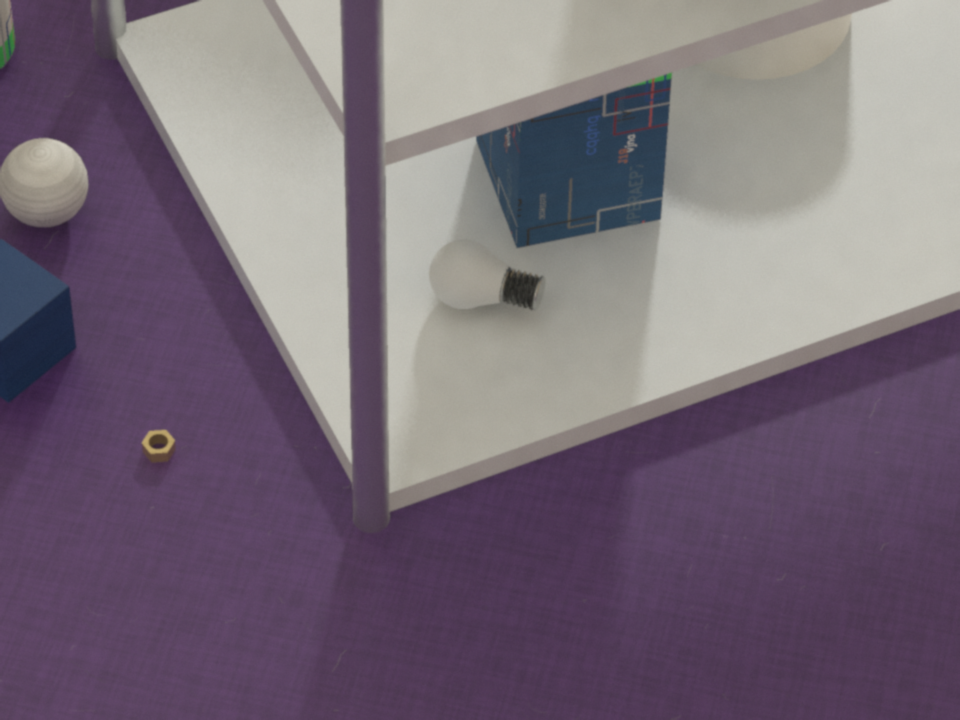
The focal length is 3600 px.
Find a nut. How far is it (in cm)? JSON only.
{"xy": [157, 439], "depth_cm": 160.7}
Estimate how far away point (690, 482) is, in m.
1.598
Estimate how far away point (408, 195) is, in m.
1.689
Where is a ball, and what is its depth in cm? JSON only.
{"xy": [43, 182], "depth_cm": 166.0}
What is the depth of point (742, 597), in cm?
155.8
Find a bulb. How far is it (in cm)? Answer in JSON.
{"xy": [481, 278], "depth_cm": 162.3}
